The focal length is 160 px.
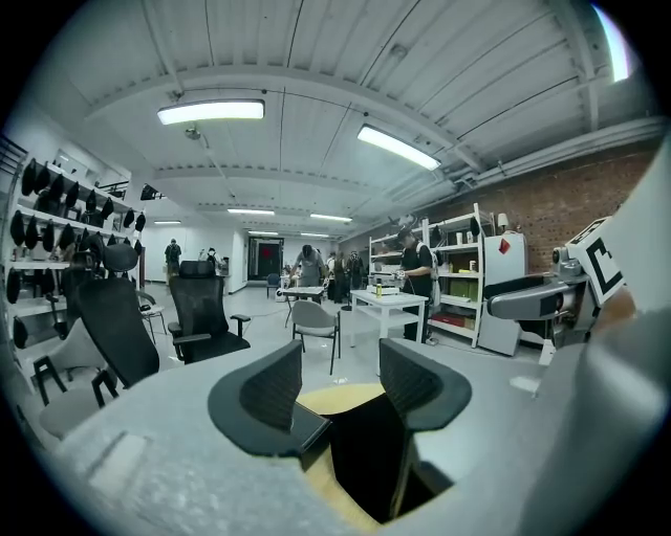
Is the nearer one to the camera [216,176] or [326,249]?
[216,176]

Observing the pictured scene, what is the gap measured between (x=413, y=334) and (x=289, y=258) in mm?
4198

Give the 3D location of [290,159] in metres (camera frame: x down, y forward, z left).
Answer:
(-1.753, 2.344, 0.792)

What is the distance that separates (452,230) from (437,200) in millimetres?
749

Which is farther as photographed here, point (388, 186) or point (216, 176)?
point (388, 186)

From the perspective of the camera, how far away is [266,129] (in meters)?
1.620

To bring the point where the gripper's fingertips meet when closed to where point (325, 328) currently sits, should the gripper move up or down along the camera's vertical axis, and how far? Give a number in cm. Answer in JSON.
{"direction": "down", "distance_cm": 61.0}

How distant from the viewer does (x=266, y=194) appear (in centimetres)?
348.4

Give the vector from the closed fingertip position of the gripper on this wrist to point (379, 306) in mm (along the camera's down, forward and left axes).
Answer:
(367, 1365, -390)

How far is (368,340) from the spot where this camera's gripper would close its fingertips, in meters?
2.416

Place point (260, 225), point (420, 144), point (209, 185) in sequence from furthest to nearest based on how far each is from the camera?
1. point (260, 225)
2. point (209, 185)
3. point (420, 144)

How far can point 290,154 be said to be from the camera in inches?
87.02

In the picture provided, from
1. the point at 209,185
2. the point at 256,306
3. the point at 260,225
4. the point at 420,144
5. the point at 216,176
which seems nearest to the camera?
the point at 420,144

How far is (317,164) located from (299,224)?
2420mm

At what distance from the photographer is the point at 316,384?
125.1 cm

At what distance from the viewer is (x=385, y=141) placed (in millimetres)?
1470

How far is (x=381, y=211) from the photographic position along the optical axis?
14.754 feet

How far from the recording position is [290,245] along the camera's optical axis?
198.13 inches

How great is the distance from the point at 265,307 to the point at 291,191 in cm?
296.4

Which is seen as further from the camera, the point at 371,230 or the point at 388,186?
the point at 371,230

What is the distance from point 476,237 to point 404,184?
169.4 centimetres

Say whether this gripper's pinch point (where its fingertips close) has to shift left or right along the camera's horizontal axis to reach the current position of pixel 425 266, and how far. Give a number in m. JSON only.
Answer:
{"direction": "right", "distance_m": 1.007}

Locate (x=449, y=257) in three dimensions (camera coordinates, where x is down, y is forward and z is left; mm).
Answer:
(-116, 2729, -2180)

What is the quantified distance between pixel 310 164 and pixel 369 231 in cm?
302.7

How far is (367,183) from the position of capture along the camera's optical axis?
311.6 centimetres

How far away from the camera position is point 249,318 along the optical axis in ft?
3.963

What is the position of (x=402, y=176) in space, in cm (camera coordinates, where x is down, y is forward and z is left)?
(-165.9, 268.5, -122.6)
